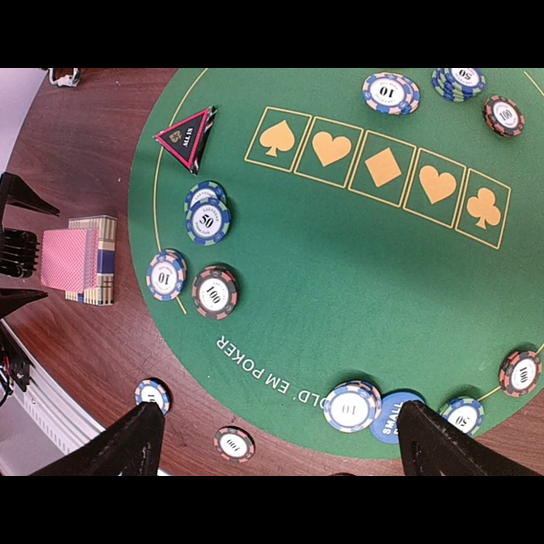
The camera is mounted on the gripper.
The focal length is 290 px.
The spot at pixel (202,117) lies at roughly 0.232 m from the camera.
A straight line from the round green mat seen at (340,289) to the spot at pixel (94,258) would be 0.233 m long.
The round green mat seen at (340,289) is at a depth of 0.213 m.
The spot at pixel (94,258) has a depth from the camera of 0.249 m.
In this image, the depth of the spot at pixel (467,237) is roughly 0.189 m.
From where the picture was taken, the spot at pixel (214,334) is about 0.237 m away.
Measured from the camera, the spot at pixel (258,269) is 0.229 m away.
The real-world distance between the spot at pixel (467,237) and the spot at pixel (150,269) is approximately 0.267 m.
